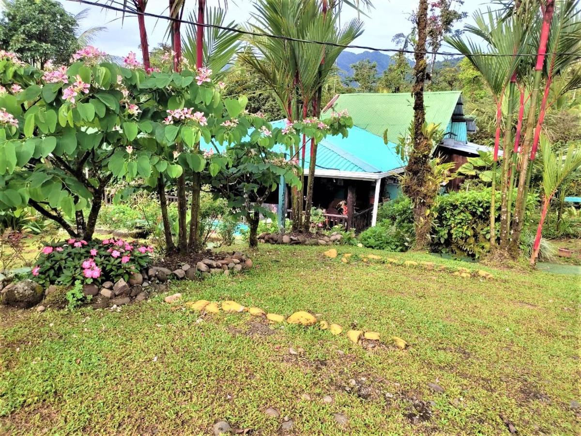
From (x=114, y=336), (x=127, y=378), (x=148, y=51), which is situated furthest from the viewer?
(x=148, y=51)

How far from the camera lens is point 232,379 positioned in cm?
211

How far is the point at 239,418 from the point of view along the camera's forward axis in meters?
1.82

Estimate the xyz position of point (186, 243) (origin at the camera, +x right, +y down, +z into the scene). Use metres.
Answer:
(-1.28, 0.31, 4.17)

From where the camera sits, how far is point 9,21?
14734mm

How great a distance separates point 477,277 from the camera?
15.0 ft

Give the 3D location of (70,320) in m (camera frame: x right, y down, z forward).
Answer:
(-1.74, 0.81, 2.67)

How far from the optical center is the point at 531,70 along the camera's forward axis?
501 centimetres

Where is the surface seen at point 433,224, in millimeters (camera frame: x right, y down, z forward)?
(2640, 112, 6250)

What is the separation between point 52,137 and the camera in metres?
2.28

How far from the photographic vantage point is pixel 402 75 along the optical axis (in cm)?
2167

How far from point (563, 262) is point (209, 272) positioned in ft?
21.2

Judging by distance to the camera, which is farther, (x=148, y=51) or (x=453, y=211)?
(x=453, y=211)

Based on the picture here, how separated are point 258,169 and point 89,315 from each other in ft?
7.09

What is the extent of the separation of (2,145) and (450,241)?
650cm

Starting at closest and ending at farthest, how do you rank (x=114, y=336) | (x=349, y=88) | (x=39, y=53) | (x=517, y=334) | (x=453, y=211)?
(x=114, y=336) → (x=517, y=334) → (x=453, y=211) → (x=39, y=53) → (x=349, y=88)

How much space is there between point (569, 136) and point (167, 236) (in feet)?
62.7

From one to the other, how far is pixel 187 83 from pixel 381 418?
2547mm

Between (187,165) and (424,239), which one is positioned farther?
(424,239)

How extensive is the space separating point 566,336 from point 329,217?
579 centimetres

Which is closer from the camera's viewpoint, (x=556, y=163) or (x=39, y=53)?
(x=556, y=163)

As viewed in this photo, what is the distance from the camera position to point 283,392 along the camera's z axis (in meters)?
2.04

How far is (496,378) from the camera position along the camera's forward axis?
229 cm
